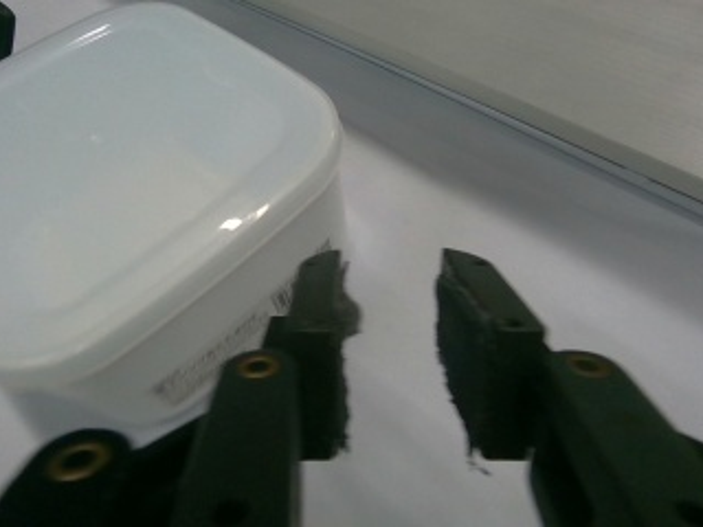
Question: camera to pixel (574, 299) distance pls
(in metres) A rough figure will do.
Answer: 0.16 m

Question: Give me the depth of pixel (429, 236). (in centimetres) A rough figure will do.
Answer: 18 cm

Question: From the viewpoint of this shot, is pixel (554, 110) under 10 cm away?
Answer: No

